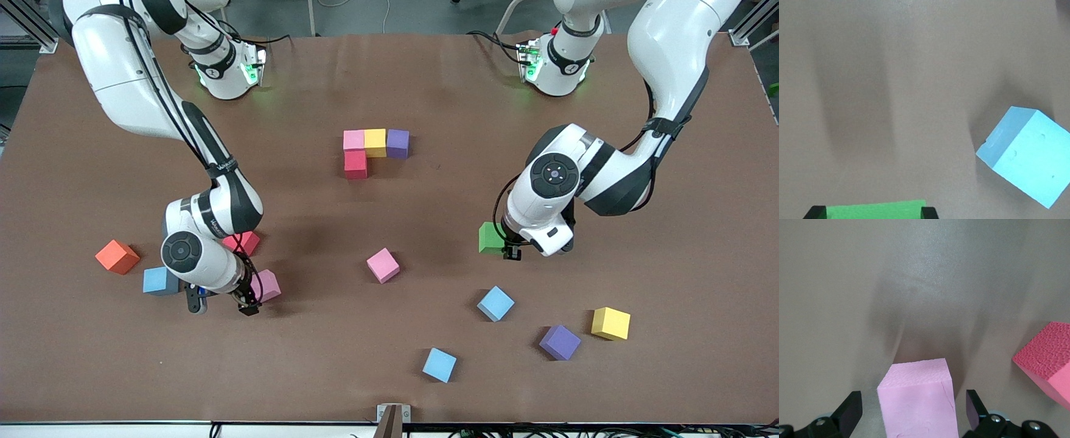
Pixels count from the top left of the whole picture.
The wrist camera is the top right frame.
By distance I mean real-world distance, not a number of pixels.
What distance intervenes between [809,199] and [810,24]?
182mm

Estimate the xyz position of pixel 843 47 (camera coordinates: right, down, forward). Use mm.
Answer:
(-82, -62, 301)

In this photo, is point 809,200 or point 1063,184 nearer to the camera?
point 1063,184

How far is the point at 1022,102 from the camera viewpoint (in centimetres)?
31.8

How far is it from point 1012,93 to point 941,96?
71 millimetres

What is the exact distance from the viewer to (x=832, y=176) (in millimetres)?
309

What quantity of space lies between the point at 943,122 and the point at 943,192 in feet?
0.240

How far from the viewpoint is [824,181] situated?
309 mm

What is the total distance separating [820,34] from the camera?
0.299 m

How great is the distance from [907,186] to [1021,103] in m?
0.143

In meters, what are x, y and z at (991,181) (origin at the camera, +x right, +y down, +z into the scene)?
(0.068, 0.075, 0.321)

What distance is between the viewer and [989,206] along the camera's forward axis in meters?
0.323

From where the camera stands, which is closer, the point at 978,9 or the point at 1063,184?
the point at 1063,184

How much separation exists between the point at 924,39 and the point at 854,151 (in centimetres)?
13.4

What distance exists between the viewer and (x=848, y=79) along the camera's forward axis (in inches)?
11.96

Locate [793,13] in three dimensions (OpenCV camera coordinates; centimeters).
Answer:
(-13.2, -9.7, 29.6)

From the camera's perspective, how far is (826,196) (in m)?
0.311

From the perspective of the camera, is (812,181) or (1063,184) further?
(812,181)

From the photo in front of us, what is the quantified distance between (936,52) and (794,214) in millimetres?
228

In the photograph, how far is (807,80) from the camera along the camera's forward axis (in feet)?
0.988

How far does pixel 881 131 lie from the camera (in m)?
0.310
